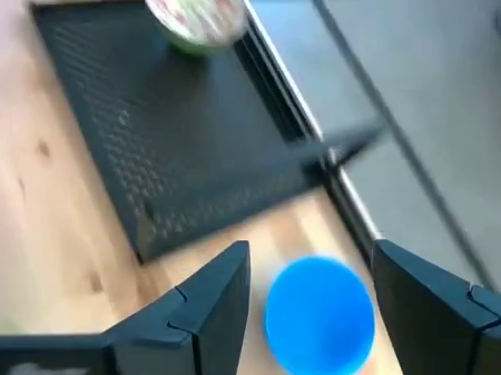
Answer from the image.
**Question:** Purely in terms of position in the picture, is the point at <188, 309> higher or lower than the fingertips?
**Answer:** lower

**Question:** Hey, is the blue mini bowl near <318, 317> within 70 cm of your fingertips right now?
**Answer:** yes

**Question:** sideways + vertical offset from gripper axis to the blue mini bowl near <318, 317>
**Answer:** right: 2.5 cm and down: 20.4 cm

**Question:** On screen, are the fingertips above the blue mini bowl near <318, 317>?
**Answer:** yes

